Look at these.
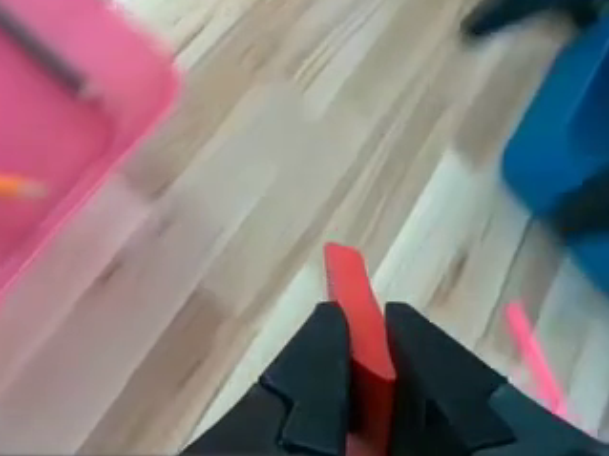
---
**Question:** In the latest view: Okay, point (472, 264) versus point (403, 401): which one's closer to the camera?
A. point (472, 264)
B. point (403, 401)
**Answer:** B

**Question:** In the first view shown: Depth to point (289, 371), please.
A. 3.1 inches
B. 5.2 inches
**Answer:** A

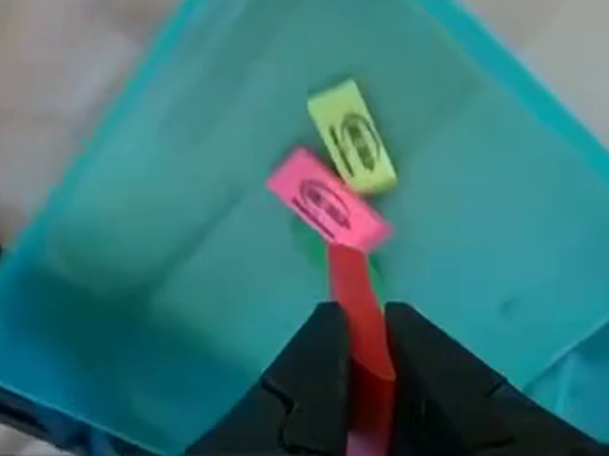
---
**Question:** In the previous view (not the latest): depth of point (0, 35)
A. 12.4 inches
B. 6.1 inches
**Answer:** A

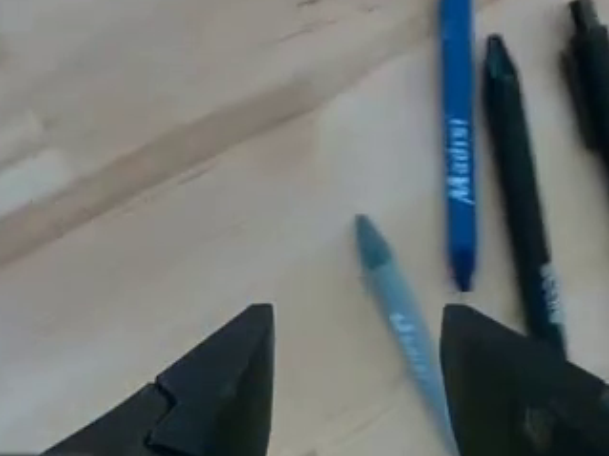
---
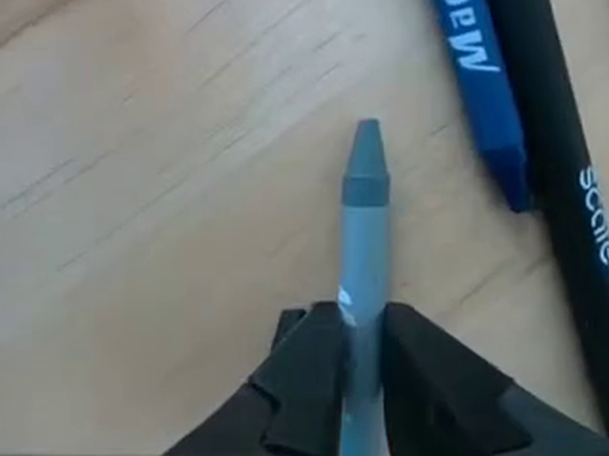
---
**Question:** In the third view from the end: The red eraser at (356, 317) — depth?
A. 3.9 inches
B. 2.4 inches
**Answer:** A

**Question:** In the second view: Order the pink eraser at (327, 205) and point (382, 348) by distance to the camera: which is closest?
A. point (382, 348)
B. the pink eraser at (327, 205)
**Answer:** A

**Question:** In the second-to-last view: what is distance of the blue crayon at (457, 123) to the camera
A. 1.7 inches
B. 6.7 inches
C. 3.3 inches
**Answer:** B

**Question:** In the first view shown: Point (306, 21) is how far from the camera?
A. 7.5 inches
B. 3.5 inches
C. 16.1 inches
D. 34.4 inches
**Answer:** C

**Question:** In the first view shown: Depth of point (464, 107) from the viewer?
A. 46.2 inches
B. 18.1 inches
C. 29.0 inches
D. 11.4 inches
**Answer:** B

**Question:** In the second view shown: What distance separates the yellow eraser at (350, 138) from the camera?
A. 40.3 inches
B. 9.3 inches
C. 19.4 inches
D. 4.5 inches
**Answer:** B

